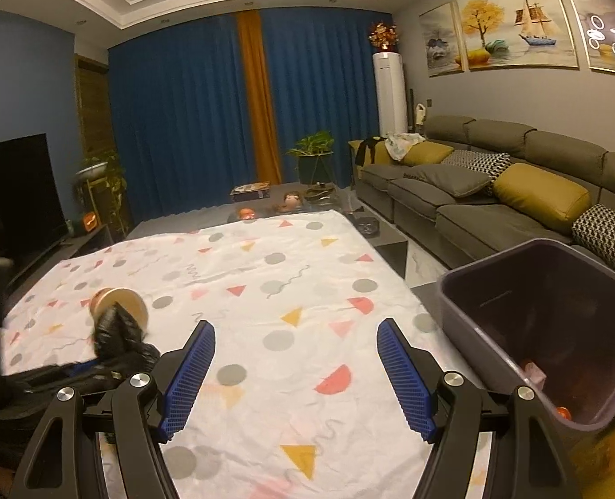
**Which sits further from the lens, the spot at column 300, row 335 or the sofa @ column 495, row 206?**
the sofa @ column 495, row 206

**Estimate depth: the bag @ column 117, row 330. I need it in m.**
~0.183 m

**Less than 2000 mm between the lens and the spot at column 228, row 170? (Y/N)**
N

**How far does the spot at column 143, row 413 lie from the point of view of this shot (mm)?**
~55 mm

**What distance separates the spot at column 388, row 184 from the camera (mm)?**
~1975 mm

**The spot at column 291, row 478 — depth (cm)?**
~13.8 cm

